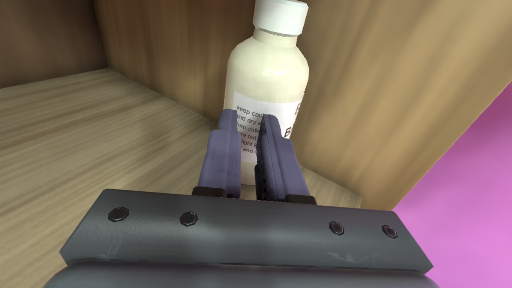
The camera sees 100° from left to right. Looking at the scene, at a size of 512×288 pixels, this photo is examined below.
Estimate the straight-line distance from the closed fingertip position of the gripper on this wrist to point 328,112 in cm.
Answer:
9.7

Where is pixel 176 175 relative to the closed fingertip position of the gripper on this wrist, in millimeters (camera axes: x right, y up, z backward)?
(-71, -41, -56)

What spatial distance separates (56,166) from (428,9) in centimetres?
31.7

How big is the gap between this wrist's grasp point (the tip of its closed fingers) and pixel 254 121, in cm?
1.7

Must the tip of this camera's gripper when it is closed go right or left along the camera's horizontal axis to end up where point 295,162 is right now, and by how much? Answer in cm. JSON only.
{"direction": "right", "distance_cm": 2.6}

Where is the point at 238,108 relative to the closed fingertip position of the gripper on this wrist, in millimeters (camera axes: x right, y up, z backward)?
(-7, 17, -14)

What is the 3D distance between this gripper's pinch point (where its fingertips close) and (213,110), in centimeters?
14.8

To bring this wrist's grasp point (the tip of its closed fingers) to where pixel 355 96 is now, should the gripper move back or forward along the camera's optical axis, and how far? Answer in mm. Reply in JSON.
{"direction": "forward", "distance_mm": 37}

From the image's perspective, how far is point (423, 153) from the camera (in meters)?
0.183

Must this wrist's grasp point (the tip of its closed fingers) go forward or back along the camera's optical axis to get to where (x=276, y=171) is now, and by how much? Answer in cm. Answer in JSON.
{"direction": "back", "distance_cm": 5.5}

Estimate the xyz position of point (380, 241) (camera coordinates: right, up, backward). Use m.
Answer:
(0.037, -0.029, -0.064)

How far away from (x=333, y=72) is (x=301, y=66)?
1.96 inches

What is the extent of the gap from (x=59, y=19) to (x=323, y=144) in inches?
14.93

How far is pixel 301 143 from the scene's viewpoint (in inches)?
9.47

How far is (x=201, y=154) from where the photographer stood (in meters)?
0.239

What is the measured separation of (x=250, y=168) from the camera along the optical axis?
19.7 cm

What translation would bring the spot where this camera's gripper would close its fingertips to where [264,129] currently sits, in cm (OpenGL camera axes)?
(1.1, -0.2, 2.1)

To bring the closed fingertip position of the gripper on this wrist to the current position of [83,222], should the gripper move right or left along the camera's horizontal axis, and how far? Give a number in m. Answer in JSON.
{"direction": "left", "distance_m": 0.036}

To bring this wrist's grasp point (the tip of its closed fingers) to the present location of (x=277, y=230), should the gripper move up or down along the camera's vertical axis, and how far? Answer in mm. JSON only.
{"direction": "down", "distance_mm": 35}

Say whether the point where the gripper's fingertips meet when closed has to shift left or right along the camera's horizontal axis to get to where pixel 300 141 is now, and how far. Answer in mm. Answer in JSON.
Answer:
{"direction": "right", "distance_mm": 56}
